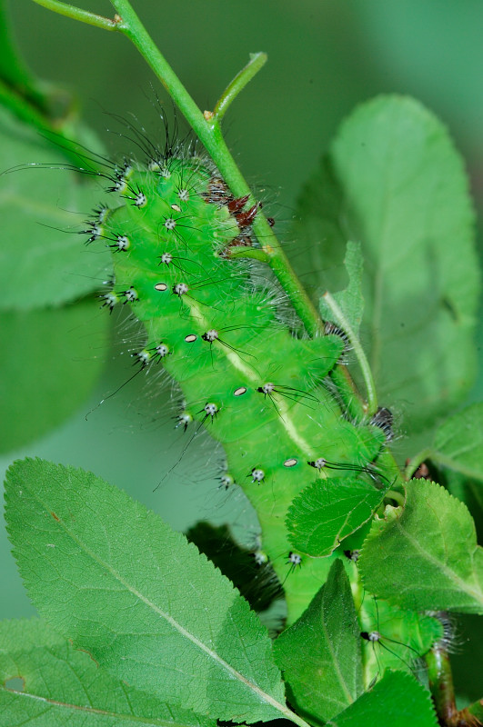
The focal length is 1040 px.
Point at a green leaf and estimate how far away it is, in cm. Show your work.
Location: (330, 513)
Edges: (289, 539), (387, 488)
Size in pixels = sqrt((387 - 289)^2 + (539 - 488)^2) = 110 px
Actual size ≈ 1.2 cm
Distance from the camera = focal length * actual size / size in pixels = 1040 * 1.2 / 110 = 11.3 cm
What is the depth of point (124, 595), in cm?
11.4
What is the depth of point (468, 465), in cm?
14.2
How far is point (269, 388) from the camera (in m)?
0.134
